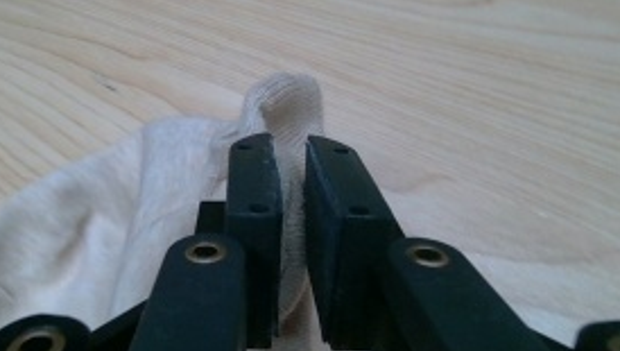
How far from the camera would you say pixel <200, 300> is? 6.1 centimetres
Quick one: depth of pixel <419, 247>? 7.5 centimetres
Which one is deeper in the image, pixel <96, 232> or pixel <485, 87>? pixel <485, 87>
